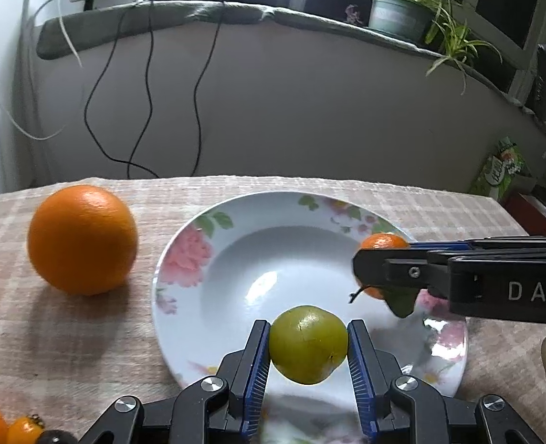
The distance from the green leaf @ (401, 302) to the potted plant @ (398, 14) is 64.6 cm.
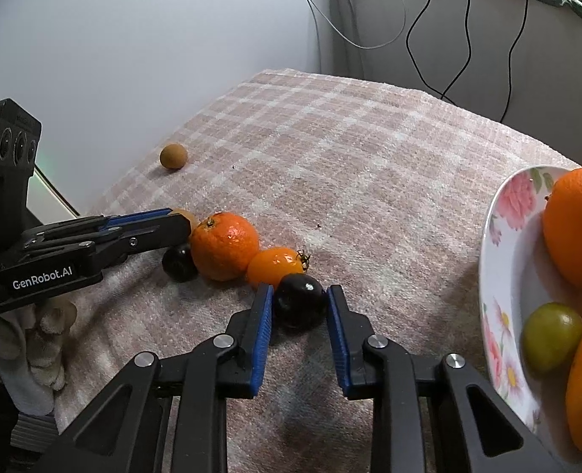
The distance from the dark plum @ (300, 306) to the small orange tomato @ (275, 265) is 2.6 cm.
